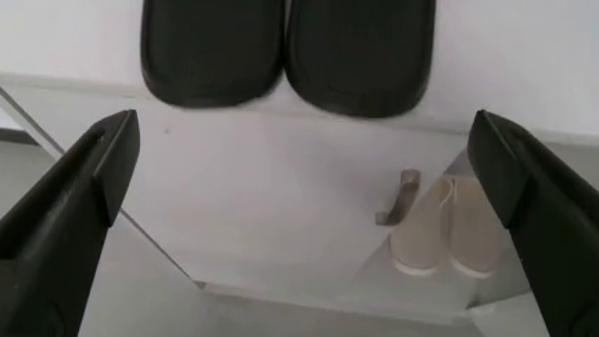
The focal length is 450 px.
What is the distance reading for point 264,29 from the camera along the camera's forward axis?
235mm

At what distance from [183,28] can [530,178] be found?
187mm

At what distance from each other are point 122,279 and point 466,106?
2.642 feet

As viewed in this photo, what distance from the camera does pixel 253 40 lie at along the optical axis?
9.20 inches

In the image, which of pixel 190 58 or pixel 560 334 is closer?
pixel 560 334

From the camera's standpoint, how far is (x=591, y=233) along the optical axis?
0.08m

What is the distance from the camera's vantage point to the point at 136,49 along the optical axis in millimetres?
239

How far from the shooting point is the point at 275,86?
242 millimetres

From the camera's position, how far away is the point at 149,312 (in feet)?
2.82

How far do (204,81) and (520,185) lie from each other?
165mm

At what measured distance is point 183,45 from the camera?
9.05 inches

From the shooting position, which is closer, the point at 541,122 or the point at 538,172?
the point at 538,172

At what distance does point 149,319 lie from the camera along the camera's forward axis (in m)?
0.86

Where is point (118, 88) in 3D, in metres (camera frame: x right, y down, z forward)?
(-0.096, -0.043, 0.235)

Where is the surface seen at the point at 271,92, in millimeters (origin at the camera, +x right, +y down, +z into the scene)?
(-15, -41, 242)

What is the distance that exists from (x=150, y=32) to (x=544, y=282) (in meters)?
0.21

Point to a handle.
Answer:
(404, 199)

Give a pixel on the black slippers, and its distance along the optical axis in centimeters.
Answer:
(223, 17), 23.5 centimeters
